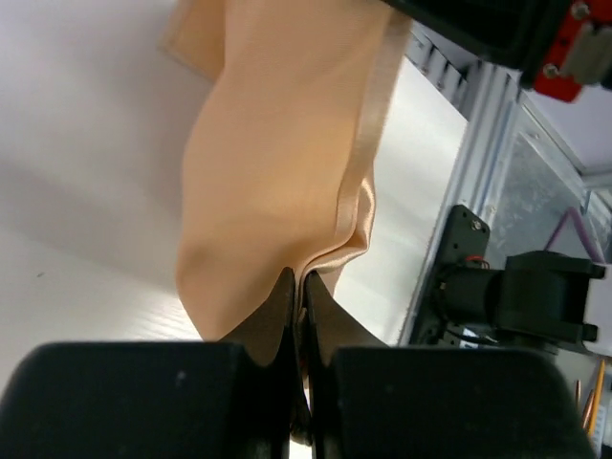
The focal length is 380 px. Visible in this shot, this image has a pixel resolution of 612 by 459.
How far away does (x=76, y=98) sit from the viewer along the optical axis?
236 mm

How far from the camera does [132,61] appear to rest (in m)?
0.254

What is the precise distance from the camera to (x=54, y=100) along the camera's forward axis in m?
0.229

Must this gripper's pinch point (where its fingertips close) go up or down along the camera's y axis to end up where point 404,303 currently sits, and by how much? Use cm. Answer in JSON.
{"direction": "down", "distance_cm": 5.7}

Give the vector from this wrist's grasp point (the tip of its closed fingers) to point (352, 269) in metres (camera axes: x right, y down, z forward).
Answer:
(0.046, 0.017, 0.205)

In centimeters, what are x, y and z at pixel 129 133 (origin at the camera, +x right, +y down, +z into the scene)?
(-12.0, -6.6, 25.2)

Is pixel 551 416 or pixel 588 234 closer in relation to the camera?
pixel 551 416

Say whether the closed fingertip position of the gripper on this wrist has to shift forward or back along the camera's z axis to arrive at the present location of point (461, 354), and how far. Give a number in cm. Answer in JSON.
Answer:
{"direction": "back", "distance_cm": 11.5}

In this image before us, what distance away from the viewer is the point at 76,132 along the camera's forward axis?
0.772 ft

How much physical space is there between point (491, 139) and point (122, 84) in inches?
17.02

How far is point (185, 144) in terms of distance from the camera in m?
0.272

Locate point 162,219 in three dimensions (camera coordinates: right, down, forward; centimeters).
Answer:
(-10.1, -0.8, 26.2)

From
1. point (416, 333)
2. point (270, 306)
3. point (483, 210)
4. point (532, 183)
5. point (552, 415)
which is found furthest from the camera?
point (532, 183)

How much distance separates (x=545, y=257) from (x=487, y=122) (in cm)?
23.6

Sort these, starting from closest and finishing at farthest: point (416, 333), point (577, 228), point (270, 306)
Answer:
point (270, 306), point (416, 333), point (577, 228)

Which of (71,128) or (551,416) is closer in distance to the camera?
(551,416)

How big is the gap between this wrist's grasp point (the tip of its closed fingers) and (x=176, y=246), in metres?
0.148

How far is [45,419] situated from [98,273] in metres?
0.238

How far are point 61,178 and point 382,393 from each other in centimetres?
25.8

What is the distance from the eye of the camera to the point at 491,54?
8.6cm

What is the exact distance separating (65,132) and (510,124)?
1.681ft

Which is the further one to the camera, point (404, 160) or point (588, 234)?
point (588, 234)

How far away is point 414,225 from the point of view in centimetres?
40.3

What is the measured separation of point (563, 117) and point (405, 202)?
321 millimetres

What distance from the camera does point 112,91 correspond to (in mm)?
247

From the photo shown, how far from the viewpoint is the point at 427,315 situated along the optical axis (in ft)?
1.307

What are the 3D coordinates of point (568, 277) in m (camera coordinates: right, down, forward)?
(0.209, 0.037, 0.296)
